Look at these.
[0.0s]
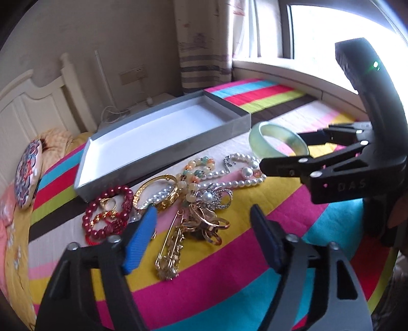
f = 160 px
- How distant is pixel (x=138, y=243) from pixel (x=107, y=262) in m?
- It's about 0.025 meters.
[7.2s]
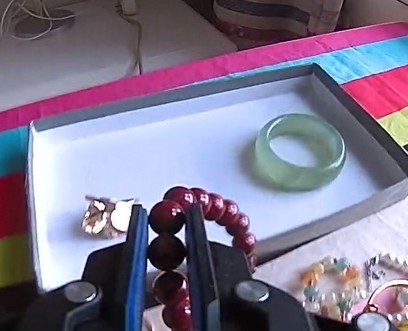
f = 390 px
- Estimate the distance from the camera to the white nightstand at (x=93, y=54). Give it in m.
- I'd say 0.732 meters.
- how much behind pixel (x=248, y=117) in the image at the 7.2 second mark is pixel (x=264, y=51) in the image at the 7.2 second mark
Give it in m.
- About 0.095 meters.
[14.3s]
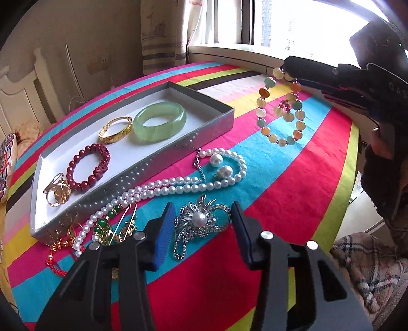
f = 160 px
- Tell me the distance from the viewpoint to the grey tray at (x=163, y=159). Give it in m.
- It's roughly 0.156 meters from the lens.
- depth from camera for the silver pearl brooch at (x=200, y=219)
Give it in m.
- 0.117 meters, roughly.
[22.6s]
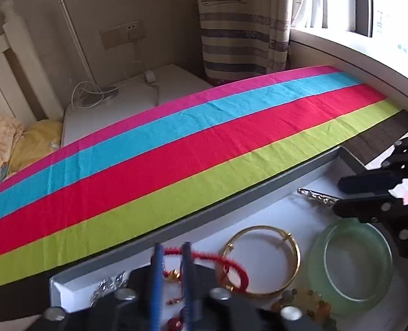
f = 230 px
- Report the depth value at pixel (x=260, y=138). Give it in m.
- The camera is 0.274 meters from pixel (x=260, y=138).
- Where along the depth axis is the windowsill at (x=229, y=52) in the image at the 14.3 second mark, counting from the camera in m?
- The windowsill at (x=229, y=52) in the image at the 14.3 second mark sits about 0.459 meters away.
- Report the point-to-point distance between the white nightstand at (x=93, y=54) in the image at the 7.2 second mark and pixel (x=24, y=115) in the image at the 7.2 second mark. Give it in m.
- I get 0.404 meters.
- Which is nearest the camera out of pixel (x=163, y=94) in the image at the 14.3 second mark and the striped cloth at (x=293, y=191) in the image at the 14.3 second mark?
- Should be the striped cloth at (x=293, y=191) in the image at the 14.3 second mark.
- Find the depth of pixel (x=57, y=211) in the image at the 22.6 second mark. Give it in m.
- Pixel (x=57, y=211) in the image at the 22.6 second mark sits about 0.221 meters away.
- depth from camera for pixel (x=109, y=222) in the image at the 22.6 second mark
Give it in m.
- Roughly 0.204 meters from the viewpoint.
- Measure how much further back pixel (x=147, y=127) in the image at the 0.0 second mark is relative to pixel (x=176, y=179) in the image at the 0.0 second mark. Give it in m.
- Something like 0.133 meters.
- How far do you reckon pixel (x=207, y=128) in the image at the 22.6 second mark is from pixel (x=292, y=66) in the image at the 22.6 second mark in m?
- I get 0.468 meters.
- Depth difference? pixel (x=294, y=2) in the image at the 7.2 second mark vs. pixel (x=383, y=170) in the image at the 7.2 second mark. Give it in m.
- By about 0.482 meters.
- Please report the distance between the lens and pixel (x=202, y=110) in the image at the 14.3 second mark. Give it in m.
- Roughly 0.231 meters.
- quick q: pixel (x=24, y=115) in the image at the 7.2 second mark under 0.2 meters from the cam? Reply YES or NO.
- NO
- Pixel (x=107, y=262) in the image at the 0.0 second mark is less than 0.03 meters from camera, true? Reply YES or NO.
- NO
